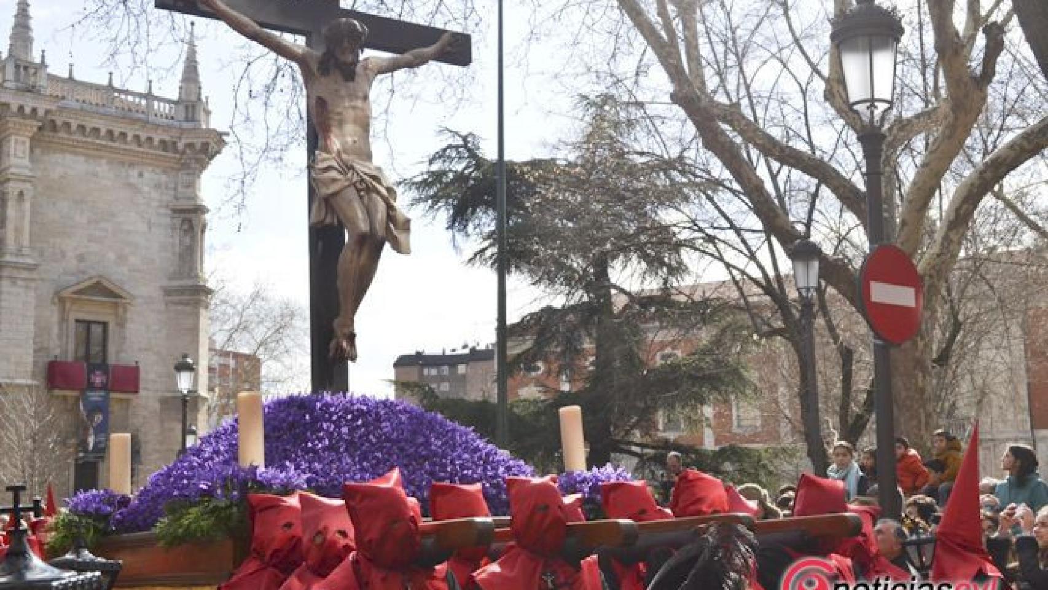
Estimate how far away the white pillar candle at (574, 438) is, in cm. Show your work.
Opposite edges: (569, 405), (576, 471)
True size ≈ 32.1 cm
Apparent size = √((576 - 569)² + (471 - 405)²) = 66 px
Focal length ≈ 1260 px
Depth = focal length × true size / apparent size = 1260 × 32.1 / 66 = 612.8 cm
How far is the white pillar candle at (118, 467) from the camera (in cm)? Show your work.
Opposite edges: (120, 433), (119, 493)
True size ≈ 27.7 cm
Apparent size = √((120 - 119)² + (493 - 433)²) = 60 px
Depth = focal length × true size / apparent size = 1260 × 27.7 / 60 = 581.7 cm
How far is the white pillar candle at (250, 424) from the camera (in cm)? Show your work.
Opposite edges: (249, 391), (251, 466)
True size ≈ 29.5 cm
Apparent size = √((251 - 249)² + (466 - 391)²) = 75 px
Depth = focal length × true size / apparent size = 1260 × 29.5 / 75 = 495.6 cm
